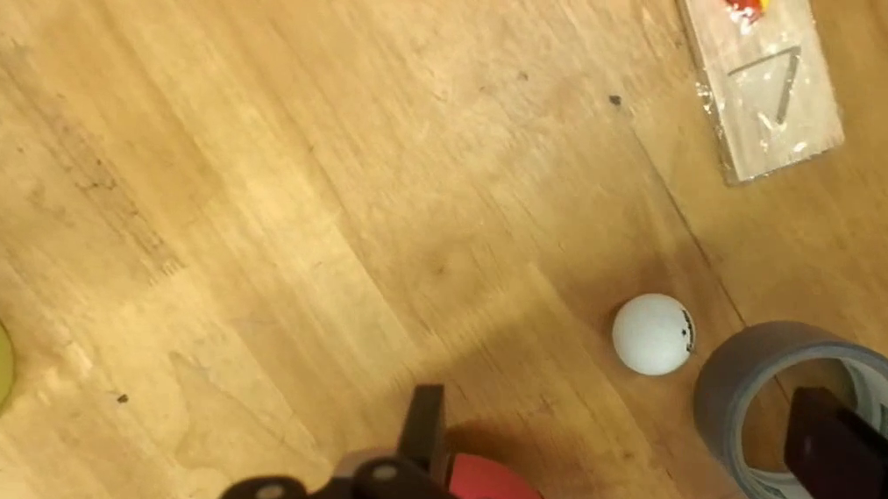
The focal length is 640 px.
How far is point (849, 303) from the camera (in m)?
0.333
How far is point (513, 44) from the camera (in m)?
0.314
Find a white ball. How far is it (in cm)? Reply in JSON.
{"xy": [652, 334], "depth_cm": 30.6}
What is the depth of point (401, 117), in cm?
32.0
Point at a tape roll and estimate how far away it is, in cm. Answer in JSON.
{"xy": [717, 395], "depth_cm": 31.0}
